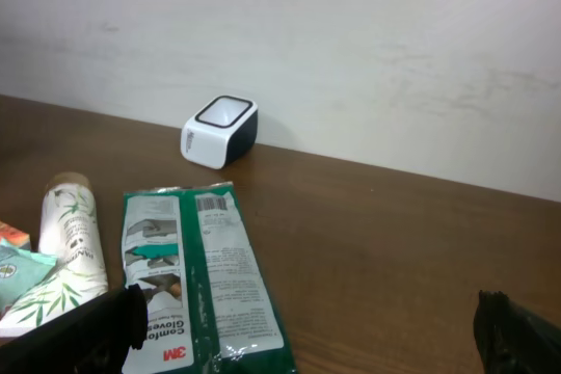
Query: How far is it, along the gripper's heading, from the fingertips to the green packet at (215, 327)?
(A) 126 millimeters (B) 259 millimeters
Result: (A)
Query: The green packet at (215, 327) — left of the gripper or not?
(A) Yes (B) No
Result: (A)
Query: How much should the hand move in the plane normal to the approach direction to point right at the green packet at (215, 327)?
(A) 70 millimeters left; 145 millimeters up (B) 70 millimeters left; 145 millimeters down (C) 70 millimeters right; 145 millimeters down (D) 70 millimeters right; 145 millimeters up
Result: (B)
